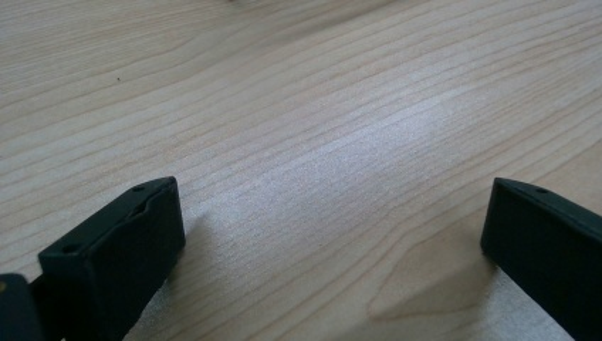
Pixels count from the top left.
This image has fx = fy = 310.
distance from camera to the point at (517, 294): 90 mm
the point at (297, 19) depth value: 142 mm
the point at (341, 127) observed depth: 115 mm
the point at (426, 135) depth (from camera): 114 mm
closest to lens, the point at (337, 148) or the point at (125, 304): the point at (125, 304)
